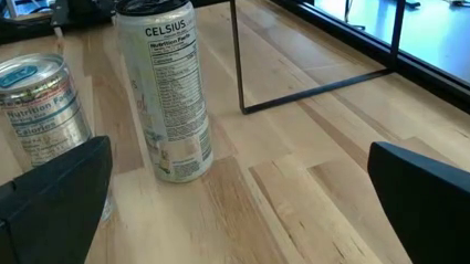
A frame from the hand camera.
how should u move the fingers to reach the Arctic-labelled can at (155, 19) (side, height, depth)
In centimeters, please. Left: 5.0 cm, then up: 1.9 cm, then forward: 14.4 cm.
